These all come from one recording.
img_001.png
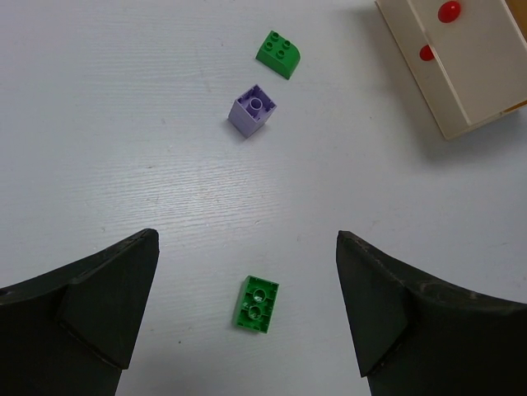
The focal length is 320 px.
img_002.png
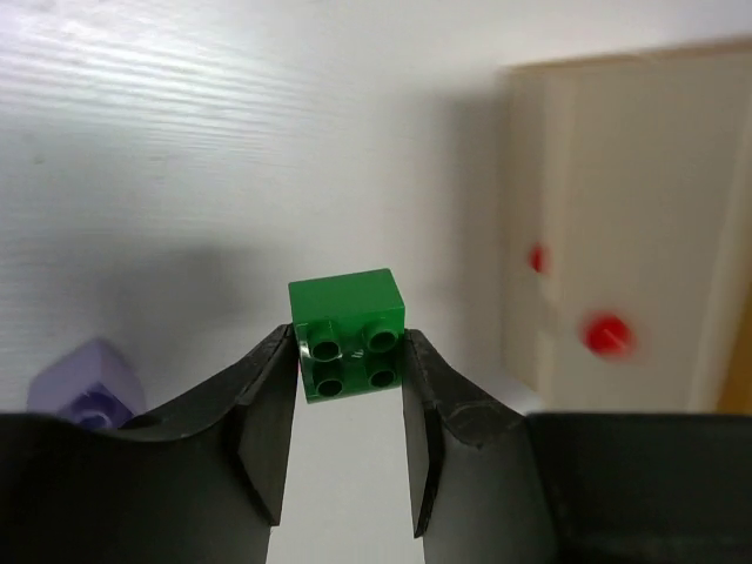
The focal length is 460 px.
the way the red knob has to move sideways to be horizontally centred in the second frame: left.
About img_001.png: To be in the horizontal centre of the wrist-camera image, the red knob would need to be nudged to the left.
